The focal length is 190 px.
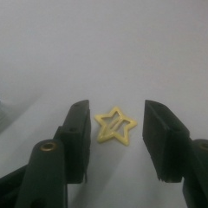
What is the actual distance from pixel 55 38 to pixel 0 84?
0.228 feet

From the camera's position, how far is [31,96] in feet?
0.462

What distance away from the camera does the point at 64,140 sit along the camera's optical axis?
7.3 cm

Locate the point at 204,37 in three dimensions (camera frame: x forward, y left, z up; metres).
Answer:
(0.207, -0.110, 0.073)

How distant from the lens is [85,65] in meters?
0.165

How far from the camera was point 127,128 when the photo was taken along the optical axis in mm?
133

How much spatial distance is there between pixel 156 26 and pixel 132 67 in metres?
0.074

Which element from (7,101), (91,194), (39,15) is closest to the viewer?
(91,194)

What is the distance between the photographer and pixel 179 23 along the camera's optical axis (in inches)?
8.63

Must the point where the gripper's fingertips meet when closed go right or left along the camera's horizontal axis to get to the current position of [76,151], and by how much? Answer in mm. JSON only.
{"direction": "left", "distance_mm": 17}

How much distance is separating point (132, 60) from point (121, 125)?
7.0 centimetres

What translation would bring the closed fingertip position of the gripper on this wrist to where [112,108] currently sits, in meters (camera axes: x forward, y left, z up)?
(0.029, 0.000, 0.004)

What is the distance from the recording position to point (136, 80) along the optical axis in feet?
0.529

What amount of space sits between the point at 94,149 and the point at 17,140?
5.1cm

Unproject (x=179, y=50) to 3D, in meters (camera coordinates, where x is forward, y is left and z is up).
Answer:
(0.190, -0.076, 0.053)

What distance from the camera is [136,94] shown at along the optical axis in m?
0.153

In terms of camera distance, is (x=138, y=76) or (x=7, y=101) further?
(x=138, y=76)

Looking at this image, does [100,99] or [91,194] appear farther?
[100,99]

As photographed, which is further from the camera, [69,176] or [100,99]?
[100,99]

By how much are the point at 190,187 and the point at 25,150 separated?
9.5cm

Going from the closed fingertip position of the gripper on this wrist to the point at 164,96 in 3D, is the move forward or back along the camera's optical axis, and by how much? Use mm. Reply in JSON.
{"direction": "forward", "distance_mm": 41}

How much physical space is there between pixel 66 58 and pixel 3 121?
7.5cm

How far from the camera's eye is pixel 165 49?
0.188 metres

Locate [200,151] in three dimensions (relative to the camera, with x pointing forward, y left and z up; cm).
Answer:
(6.6, -3.4, -1.6)

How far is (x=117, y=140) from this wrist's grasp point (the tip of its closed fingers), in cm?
2.3

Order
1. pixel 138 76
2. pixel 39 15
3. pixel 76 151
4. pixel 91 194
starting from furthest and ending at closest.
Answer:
pixel 39 15, pixel 138 76, pixel 91 194, pixel 76 151

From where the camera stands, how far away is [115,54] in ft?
0.581
